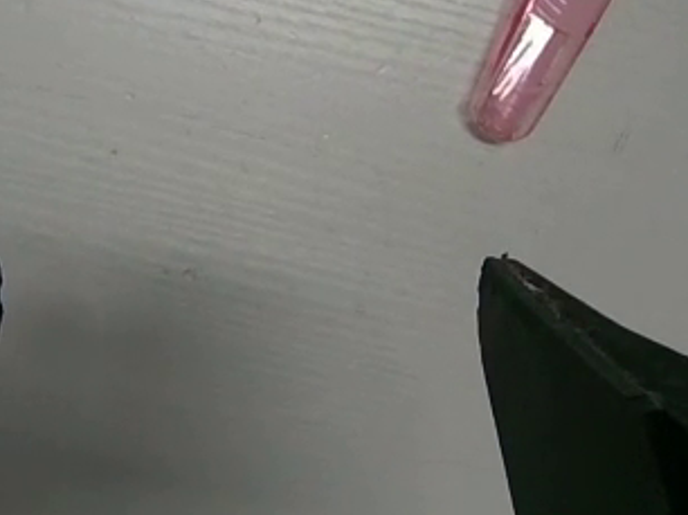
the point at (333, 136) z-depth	26.7 centimetres
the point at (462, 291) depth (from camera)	28.6 centimetres
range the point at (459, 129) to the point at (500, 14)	3.7 centimetres
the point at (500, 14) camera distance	27.1 centimetres
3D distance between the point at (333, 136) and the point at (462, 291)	6.5 centimetres
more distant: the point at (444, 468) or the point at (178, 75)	the point at (444, 468)
